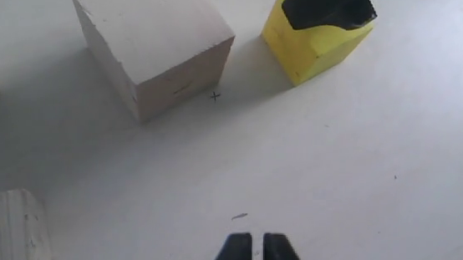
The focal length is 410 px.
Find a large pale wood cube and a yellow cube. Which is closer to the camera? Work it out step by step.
Large pale wood cube: pixel (20, 237), depth ≈ 25.2 cm
Yellow cube: pixel (306, 52), depth ≈ 33.2 cm
Compare the depths: 25.2 < 33.2
Answer: large pale wood cube
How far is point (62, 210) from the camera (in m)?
0.31
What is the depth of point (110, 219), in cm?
31.3
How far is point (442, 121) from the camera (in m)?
0.41
